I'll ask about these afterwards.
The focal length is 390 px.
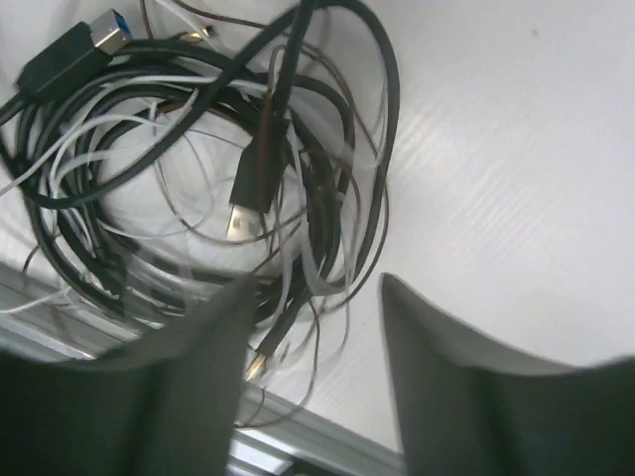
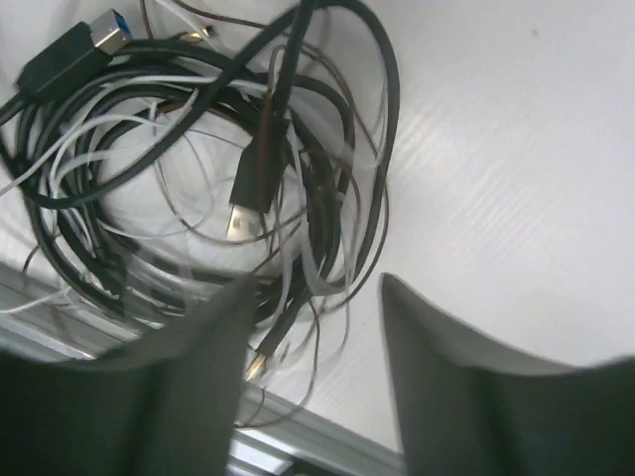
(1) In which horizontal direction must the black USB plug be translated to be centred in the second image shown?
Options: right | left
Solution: right
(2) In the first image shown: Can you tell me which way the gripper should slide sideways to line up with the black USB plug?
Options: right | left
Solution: left
